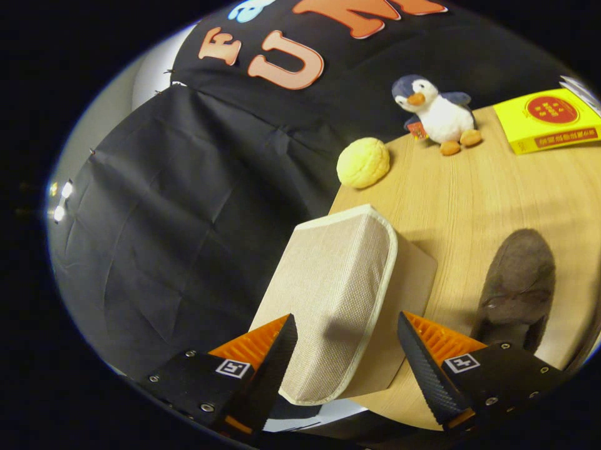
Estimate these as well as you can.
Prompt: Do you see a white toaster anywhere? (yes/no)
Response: no

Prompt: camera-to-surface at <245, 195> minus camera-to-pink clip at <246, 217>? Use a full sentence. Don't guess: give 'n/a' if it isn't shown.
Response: n/a

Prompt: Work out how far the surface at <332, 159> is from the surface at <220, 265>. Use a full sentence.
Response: The Euclidean distance from the surface at <332, 159> to the surface at <220, 265> measures 79.1cm.

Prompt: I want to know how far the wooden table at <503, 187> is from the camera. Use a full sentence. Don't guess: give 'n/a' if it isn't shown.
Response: From the viewpoint of this photo, the wooden table at <503, 187> is 20.5cm away.

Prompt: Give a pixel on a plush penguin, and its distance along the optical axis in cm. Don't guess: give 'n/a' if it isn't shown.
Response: <437, 112>, 29.7cm

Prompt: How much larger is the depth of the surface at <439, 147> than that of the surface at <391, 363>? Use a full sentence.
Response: Depth-wise, the surface at <439, 147> exceeds the surface at <391, 363> by 19.1cm.

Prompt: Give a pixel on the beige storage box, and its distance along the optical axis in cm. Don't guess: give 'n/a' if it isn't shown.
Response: <340, 294>, 17.0cm

